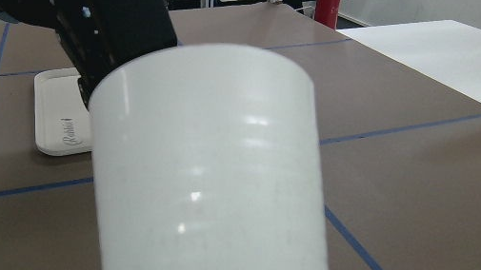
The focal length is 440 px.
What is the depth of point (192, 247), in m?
0.11
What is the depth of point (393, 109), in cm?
71.2
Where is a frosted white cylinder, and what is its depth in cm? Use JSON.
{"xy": [206, 142], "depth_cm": 11.9}
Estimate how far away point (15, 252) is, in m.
0.44
